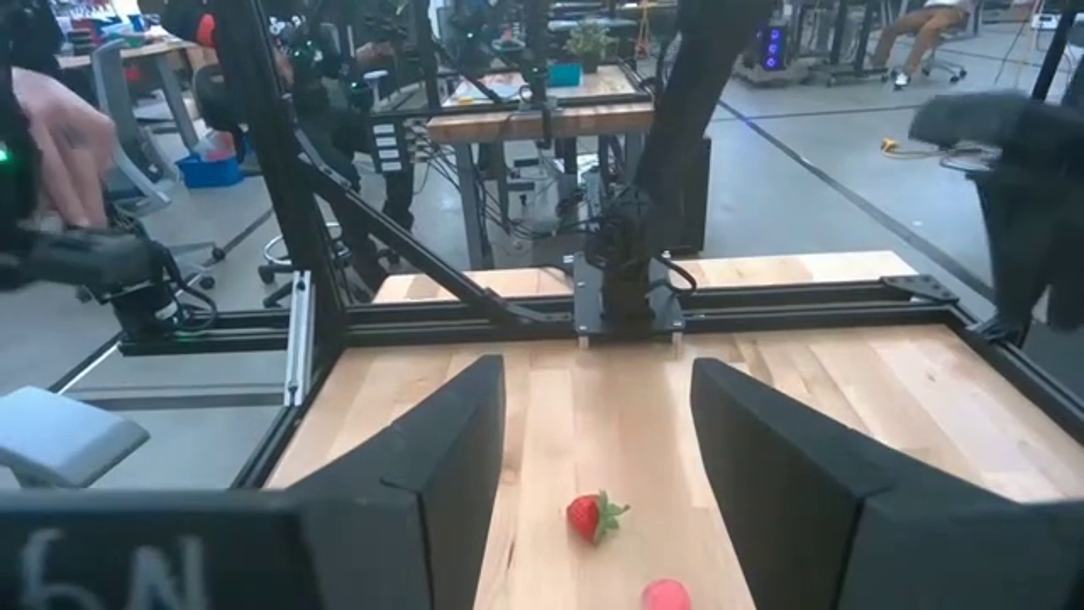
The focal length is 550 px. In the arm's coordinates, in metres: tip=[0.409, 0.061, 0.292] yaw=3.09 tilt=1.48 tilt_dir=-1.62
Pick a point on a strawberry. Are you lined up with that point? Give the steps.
Strawberry: pixel (593, 515)
Spot straight below the gripper: below the image
Error right in the image: about 0.007 m
Error up in the image: about 0.214 m
Image right, in the arm's axes = (cos(yaw), sin(yaw)) = (cos(3.09), sin(3.09)) = (-0.999, 0.052)
Image up, in the arm's axes = (-sin(yaw), cos(yaw)) = (-0.052, -0.999)
Move = error right * image right + error up * image up = 0.007 * (-0.999, 0.052) + 0.214 * (-0.052, -0.999) = (-0.018, -0.213) m
Goal = tip + move = (0.409, 0.061) + (-0.018, -0.213) = (0.391, -0.152) m
Distance to move = sqrt((-0.018)^2 + (-0.213)^2) = 0.214 m
Lined up (within 0.02 m)? 0.214 >= 0.02, so no
